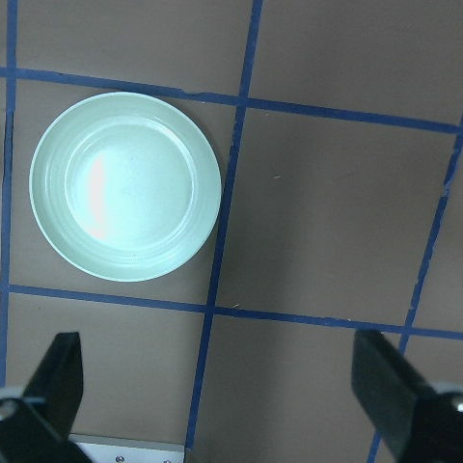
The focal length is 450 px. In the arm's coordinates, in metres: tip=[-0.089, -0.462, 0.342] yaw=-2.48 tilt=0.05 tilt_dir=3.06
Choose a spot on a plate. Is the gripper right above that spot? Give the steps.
Plate: pixel (125, 180)
Spot straight below the gripper: (191, 193)
Offset right in the picture ≈ -0.069 m
Offset up in the picture ≈ 0.014 m
Picture right, in the arm's axes = (cos(yaw), sin(yaw)) = (cos(-2.48), sin(-2.48)) = (-0.789, -0.614)
Picture up, in the arm's axes = (-sin(yaw), cos(yaw)) = (0.614, -0.789)
Move = offset right · picture right + offset up · picture up = -0.069 · (-0.789, -0.614) + 0.014 · (0.614, -0.789) = (0.063, 0.031) m
Goal = tip + move = (-0.089, -0.462) + (0.063, 0.031) = (-0.026, -0.431) m
Distance to move = √(0.063² + 0.031²) = 0.070 m
Lined up (within 0.02 m)? 0.070 ≥ 0.02, so no
